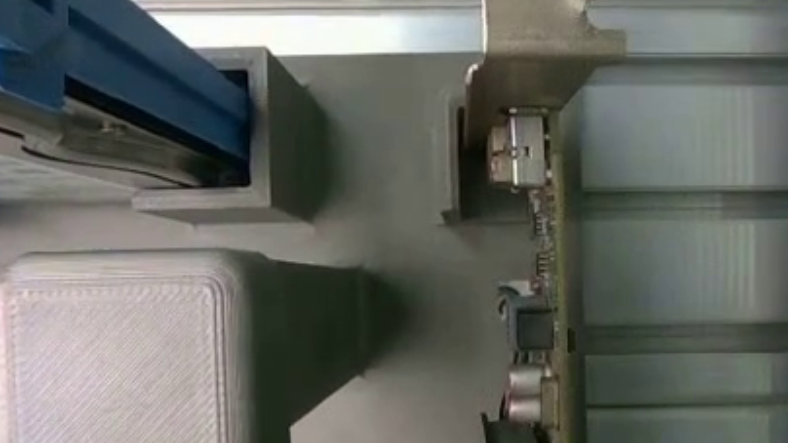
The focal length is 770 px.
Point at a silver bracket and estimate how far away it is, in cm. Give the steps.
Pixel: (541, 41)
Opposite edges: (484, 53), (623, 56)
Size in pixels = sqrt((623 - 484)**2 + (56 - 53)**2) = 139 px
Physical size ~ 2.2 cm
Distance from the camera = focal length * physical size / size in pixels = 770 * 2.2 / 139 = 12.2 cm
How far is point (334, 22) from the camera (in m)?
0.226
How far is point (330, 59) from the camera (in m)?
0.222
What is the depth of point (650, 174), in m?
0.228
